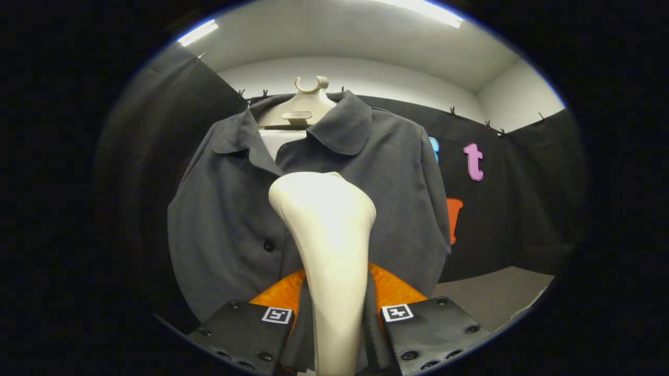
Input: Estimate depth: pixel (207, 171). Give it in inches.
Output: Approx. 8.2in
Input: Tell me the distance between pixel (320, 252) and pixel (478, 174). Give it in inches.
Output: Approx. 49.7in
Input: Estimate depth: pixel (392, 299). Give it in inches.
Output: Approx. 3.1in
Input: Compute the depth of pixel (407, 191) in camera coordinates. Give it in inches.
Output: Approx. 7.8in
